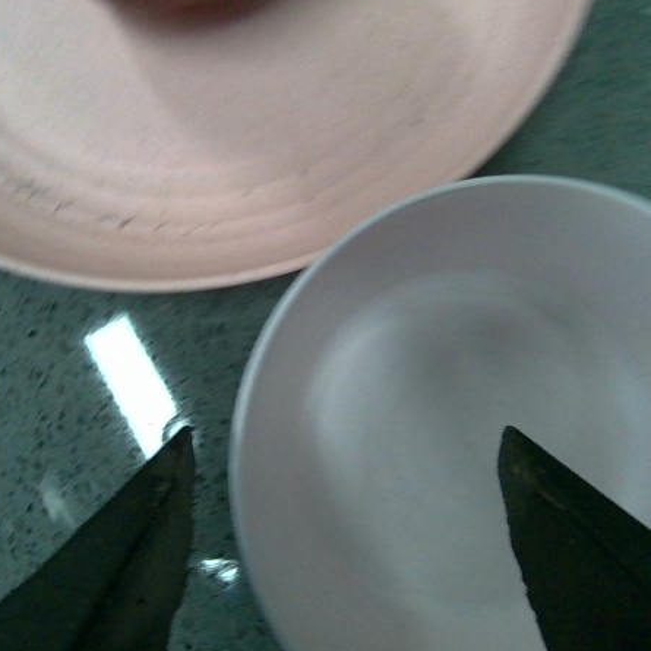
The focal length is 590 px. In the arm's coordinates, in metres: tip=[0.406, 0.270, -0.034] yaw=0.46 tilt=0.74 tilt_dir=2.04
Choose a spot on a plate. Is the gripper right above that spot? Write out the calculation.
Plate: pixel (72, 142)
Spot straight below the gripper: (318, 441)
Gap right in the picture ≈ -0.072 m
Gap up in the picture ≈ 0.084 m
Picture right, in the arm's axes = (cos(yaw), sin(yaw)) = (cos(0.46), sin(0.46)) = (0.896, 0.444)
Picture up, in the arm's axes = (-sin(yaw), cos(yaw)) = (-0.444, 0.896)
Move = gap right * picture right + gap up * picture up = -0.072 * (0.896, 0.444) + 0.084 * (-0.444, 0.896) = (-0.102, 0.043) m
New position = tip + move = (0.406, 0.270) + (-0.102, 0.043) = (0.304, 0.313) m
Distance to move = sqrt((-0.102)^2 + 0.043^2) = 0.111 m
Lined up (within 0.02 m)? 0.111 >= 0.02, so no
